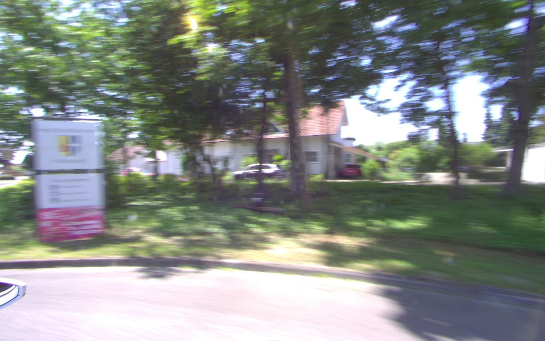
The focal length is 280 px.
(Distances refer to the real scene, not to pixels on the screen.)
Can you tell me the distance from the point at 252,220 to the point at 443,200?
19.7ft

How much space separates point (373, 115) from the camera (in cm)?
1496

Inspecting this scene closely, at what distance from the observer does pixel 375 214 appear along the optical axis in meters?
6.96

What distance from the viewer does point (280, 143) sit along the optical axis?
29.2m

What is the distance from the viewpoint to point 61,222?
238 inches

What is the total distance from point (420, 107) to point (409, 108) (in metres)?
0.46

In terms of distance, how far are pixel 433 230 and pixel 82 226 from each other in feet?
24.4

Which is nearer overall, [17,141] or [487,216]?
[487,216]

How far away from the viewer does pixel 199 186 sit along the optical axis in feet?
45.7

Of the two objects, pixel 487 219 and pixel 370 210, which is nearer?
pixel 487 219

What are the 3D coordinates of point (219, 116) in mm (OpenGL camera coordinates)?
(-2046, 2178, -10614)

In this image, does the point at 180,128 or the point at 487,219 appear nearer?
the point at 487,219

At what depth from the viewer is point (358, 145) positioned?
1482 inches

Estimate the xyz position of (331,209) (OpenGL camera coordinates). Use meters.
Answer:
(1.59, -0.88, -7.59)

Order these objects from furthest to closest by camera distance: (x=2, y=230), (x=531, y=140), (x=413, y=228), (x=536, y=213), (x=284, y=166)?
(x=284, y=166) > (x=531, y=140) > (x=2, y=230) > (x=536, y=213) > (x=413, y=228)

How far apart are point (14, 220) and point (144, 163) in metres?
31.2

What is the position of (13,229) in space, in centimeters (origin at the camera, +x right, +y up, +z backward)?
(-671, -133, -720)

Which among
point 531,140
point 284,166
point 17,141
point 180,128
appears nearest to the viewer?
point 531,140

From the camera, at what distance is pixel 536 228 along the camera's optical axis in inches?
186

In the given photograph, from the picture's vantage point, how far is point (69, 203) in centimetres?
608

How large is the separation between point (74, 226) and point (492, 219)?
28.3ft

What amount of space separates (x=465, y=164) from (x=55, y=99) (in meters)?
13.7

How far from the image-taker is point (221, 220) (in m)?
6.78
